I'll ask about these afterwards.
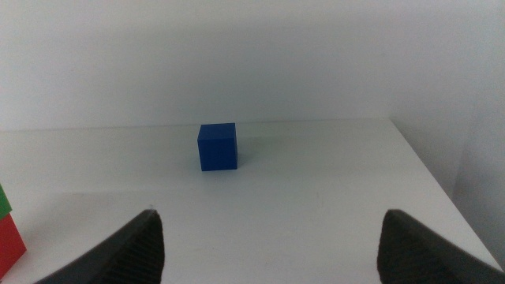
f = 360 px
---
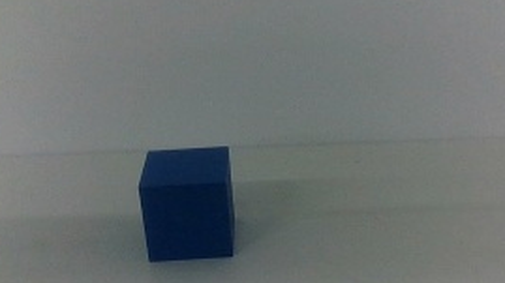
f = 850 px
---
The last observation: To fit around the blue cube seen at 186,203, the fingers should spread 0.052 m.
